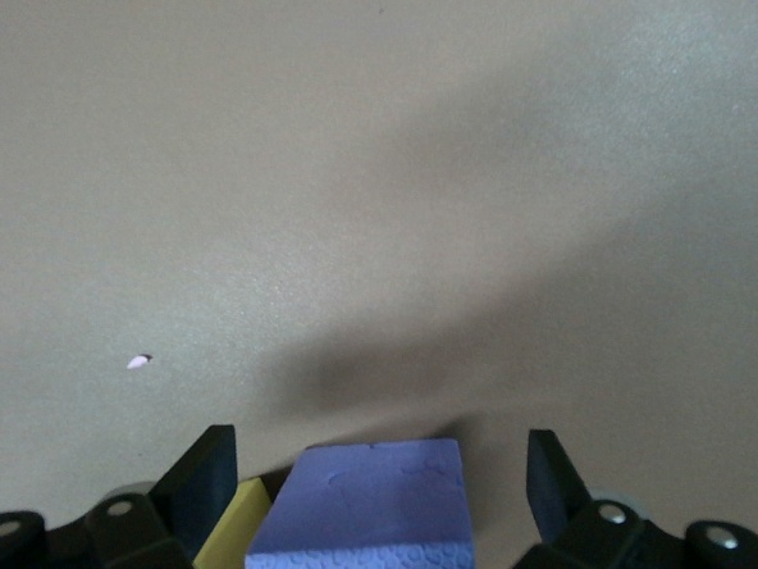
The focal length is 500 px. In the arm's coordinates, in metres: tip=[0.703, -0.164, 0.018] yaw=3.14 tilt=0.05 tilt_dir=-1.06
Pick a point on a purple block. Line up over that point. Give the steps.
Purple block: pixel (386, 504)
Where the gripper would land: (387, 430)
Offset right in the picture ≈ 0.002 m
Offset up in the picture ≈ -0.007 m
Picture right, in the arm's axes = (cos(yaw), sin(yaw)) = (cos(3.14), sin(3.14)) = (-1.000, 0.002)
Picture up, in the arm's axes = (-sin(yaw), cos(yaw)) = (-0.002, -1.000)
Move = offset right · picture right + offset up · picture up = 0.002 · (-1.000, 0.002) + (-0.007) · (-0.002, -1.000) = (-0.002, 0.007) m
Target = tip + move = (0.703, -0.164) + (-0.002, 0.007) = (0.701, -0.157) m
Length of the move = √((-0.002)² + 0.007²) = 0.007 m
Already lined up (within 0.02 m)? 0.007 < 0.02, so yes
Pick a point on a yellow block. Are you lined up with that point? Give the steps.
Yellow block: pixel (225, 546)
Where the gripper would land: (387, 430)
Offset right in the picture ≈ -0.049 m
Offset up in the picture ≈ -0.024 m
Picture right, in the arm's axes = (cos(yaw), sin(yaw)) = (cos(3.14), sin(3.14)) = (-1.000, 0.002)
Picture up, in the arm's axes = (-sin(yaw), cos(yaw)) = (-0.002, -1.000)
Move = offset right · picture right + offset up · picture up = -0.049 · (-1.000, 0.002) + (-0.024) · (-0.002, -1.000) = (0.049, 0.024) m
Target = tip + move = (0.703, -0.164) + (0.049, 0.024) = (0.752, -0.140) m
Length of the move = √(0.049² + 0.024²) = 0.055 m
Lined up (within 0.02 m)? 0.055 ≥ 0.02, so no
